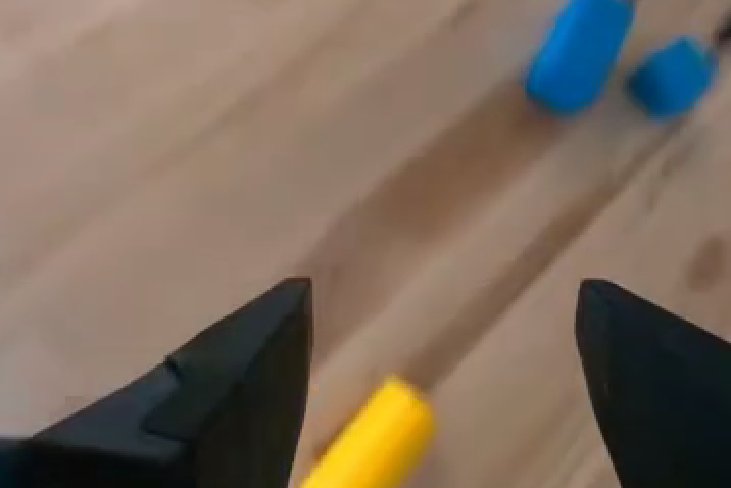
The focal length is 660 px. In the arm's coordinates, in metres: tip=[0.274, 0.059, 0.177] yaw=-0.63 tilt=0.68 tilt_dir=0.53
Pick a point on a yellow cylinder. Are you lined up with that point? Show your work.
Yellow cylinder: at (368, 454)
Spot straight below the gripper: (282, 351)
Error right in the image ≈ 0.032 m
Error up in the image ≈ -0.041 m
Image right, in the arm's axes = (cos(yaw), sin(yaw)) = (cos(-0.63), sin(-0.63)) = (0.808, -0.589)
Image up, in the arm's axes = (-sin(yaw), cos(yaw)) = (0.589, 0.808)
Move = error right * image right + error up * image up = 0.032 * (0.808, -0.589) + (-0.041) * (0.589, 0.808) = (0.002, -0.052) m
New position = tip + move = (0.274, 0.059) + (0.002, -0.052) = (0.276, 0.007) m
Length of the move = sqrt(0.002^2 + (-0.052)^2) = 0.052 m
Lined up (within 0.02 m)? 0.052 >= 0.02, so no
